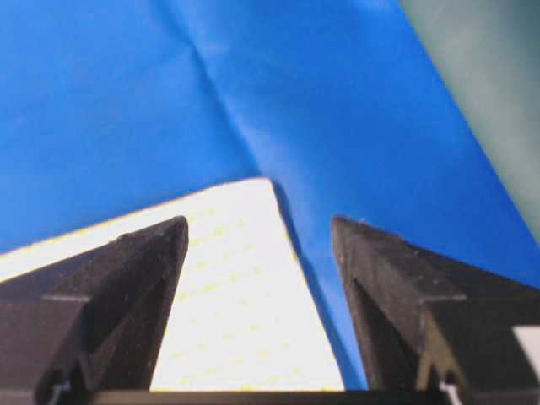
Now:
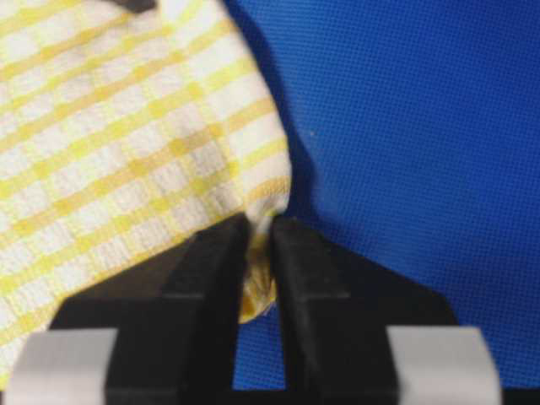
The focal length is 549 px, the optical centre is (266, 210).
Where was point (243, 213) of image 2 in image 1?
moved
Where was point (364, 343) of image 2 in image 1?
on the gripper
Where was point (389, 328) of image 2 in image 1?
on the gripper
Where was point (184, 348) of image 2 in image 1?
on the gripper
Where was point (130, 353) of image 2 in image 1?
on the gripper
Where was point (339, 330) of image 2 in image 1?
on the gripper
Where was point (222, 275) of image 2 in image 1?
on the gripper
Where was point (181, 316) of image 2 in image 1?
on the gripper
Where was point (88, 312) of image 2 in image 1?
on the gripper
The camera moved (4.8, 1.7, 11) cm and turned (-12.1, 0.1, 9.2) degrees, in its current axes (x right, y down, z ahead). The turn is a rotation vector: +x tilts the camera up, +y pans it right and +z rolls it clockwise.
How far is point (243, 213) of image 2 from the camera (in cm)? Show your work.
In image 1: it moved, so can't triangulate
Depth by eye ~ 15.4 cm
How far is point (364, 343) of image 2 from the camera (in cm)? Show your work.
In image 1: it moves with the camera, so can't triangulate
Depth by eye ~ 7.8 cm
